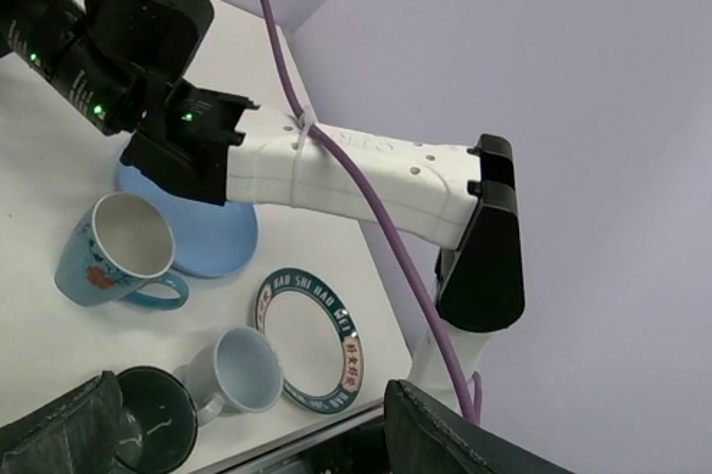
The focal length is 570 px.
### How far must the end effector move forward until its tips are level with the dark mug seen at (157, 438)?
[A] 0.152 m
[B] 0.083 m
[A] 0.152 m

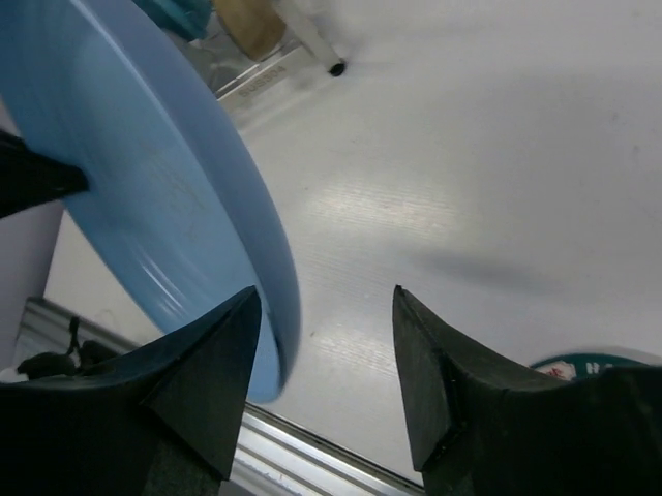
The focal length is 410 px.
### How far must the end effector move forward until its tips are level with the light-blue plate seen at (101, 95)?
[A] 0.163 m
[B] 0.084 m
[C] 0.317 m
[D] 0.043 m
[B] 0.084 m

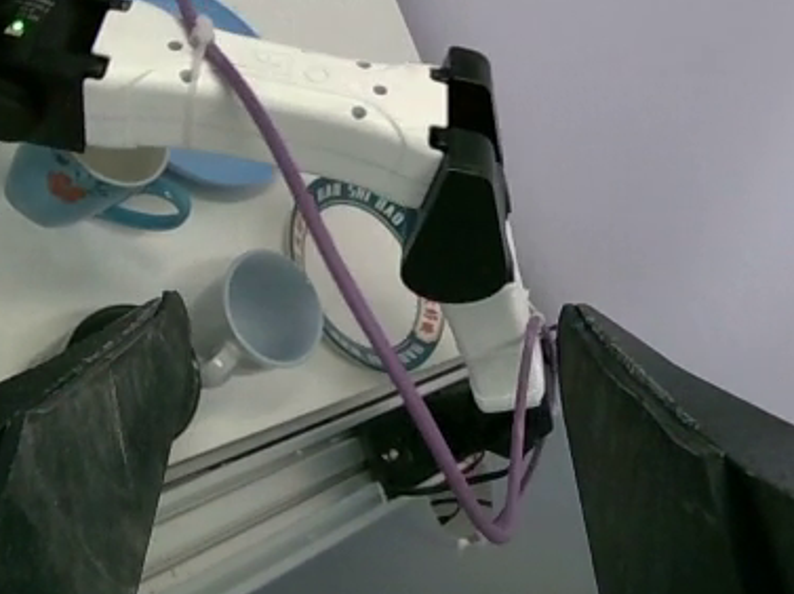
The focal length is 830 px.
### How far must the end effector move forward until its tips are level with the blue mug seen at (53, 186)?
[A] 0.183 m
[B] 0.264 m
[B] 0.264 m

